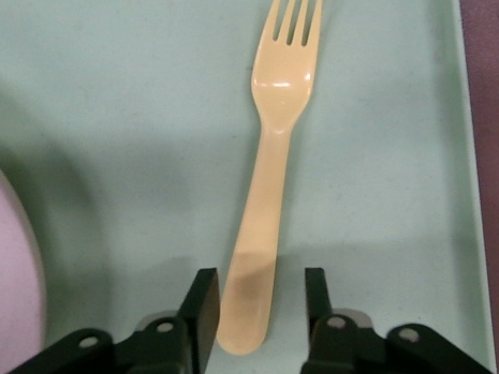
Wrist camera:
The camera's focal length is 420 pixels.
1. Quick one: lateral offset from the jaws to the pale green tray at (98, 49)?
Options: left: 0.07 m | right: 0.07 m
left: 0.07 m
2. up or down in the picture so the gripper points at the fork at (283, 68)
Options: up | down
up
3. How far ahead of the fingertips is the pale green tray at (98, 49), measured along the gripper's pointing direction? In m, please. No need to be exact.
0.02 m.
4. side-to-side offset of the fork at (283, 68) from fingertips
In m, please. No need to be exact.
Right: 0.01 m.
